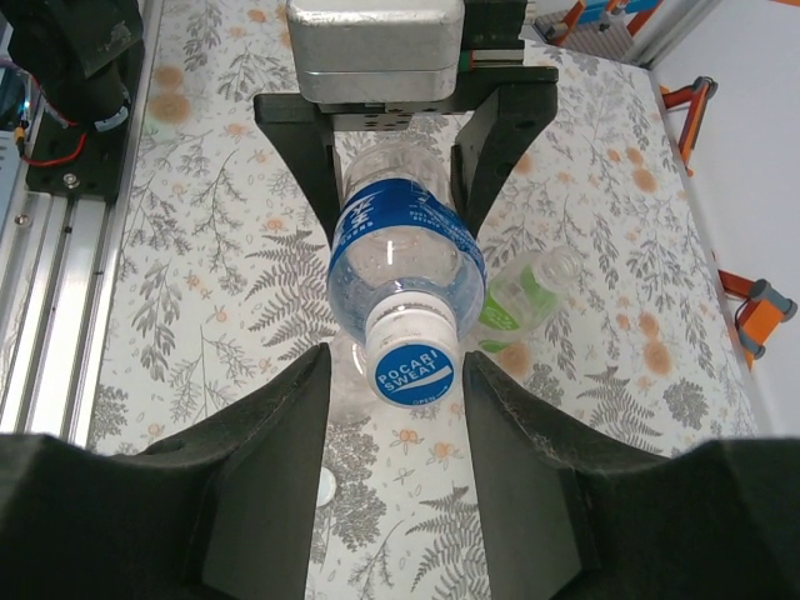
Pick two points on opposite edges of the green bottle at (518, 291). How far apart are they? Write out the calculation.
Actual span ≈ 5.7 cm
Opposite edges: (498, 271), (546, 319)
Apparent span = sqrt((546 - 498)^2 + (319 - 271)^2) = 68 px
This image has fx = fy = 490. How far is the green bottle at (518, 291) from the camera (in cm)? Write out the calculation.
Depth = focal length * actual span / apparent span = 490 * 5.7 / 68 = 41.1 cm
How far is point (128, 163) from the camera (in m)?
0.466
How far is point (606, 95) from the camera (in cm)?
73.5
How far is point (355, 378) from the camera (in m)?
0.456
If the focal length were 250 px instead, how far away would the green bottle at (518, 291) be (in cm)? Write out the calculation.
Depth = focal length * actual span / apparent span = 250 * 5.7 / 68 = 21.0 cm
